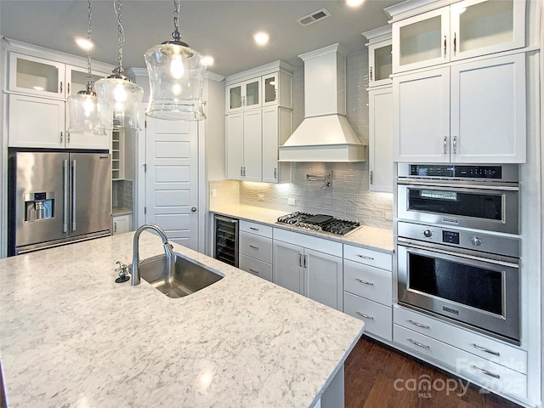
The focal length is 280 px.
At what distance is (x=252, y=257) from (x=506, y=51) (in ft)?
9.37

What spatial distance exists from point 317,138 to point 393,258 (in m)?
1.40

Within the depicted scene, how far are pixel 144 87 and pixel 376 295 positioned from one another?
3.59 metres

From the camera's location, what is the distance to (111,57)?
3215 millimetres

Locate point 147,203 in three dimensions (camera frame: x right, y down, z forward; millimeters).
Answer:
(-1628, -6, 3715)

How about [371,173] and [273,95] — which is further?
[273,95]

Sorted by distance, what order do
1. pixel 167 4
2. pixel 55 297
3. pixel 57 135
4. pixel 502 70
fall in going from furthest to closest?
pixel 57 135, pixel 167 4, pixel 502 70, pixel 55 297

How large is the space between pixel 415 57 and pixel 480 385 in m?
2.44

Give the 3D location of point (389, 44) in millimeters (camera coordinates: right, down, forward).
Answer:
(1043, -1412, 2518)

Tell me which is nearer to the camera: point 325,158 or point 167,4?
point 167,4

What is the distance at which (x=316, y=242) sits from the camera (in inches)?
110

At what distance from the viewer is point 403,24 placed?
2.17m

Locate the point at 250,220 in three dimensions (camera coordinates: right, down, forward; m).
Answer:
(-0.26, 0.20, 3.41)

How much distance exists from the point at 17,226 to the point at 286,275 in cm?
276

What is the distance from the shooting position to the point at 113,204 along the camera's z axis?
4230mm

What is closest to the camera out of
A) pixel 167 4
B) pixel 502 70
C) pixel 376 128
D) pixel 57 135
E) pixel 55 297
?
pixel 55 297

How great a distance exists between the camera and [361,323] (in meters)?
1.24

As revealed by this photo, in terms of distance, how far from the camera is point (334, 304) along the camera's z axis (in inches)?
106

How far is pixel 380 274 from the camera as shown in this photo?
239 cm

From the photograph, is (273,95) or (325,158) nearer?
(325,158)

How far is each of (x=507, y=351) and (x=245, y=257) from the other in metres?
2.51

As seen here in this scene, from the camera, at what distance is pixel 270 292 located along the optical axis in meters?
1.54

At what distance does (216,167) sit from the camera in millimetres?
3990
